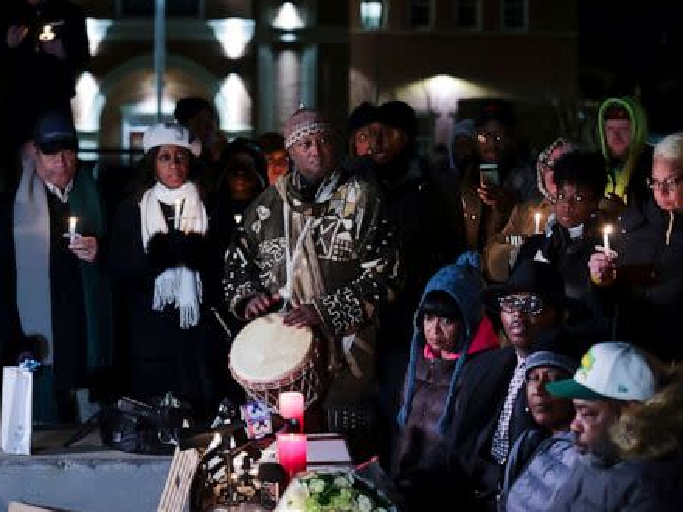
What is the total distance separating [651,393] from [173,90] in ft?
88.9

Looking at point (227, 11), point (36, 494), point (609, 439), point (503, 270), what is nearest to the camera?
point (609, 439)

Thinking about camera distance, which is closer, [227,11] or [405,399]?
[405,399]

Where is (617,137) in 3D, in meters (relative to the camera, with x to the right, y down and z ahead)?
(1.39, -0.60, 9.21)

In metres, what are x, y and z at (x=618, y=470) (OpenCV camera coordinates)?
(0.93, 0.72, 6.13)

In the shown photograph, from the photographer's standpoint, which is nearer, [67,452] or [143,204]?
[67,452]

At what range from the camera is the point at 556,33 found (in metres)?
35.8

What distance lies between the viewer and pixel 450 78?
34.9 meters

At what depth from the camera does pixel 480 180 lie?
1041 cm

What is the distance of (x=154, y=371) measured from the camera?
31.1 ft

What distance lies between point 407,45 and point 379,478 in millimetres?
28532

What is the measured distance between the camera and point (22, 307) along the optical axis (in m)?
9.54

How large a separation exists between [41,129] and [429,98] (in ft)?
81.2

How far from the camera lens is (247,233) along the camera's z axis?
29.3 feet

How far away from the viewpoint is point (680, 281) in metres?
8.13

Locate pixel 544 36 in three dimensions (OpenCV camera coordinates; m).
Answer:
(4.00, -4.33, 35.91)

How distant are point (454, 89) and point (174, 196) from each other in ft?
83.0

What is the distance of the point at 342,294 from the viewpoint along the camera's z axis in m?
8.53

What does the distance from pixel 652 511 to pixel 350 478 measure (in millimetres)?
1203

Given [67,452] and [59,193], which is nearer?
[67,452]

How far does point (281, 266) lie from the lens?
346 inches

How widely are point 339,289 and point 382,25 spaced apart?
86.6 ft

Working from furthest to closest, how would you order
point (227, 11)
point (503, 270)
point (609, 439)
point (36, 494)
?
point (227, 11) → point (503, 270) → point (36, 494) → point (609, 439)
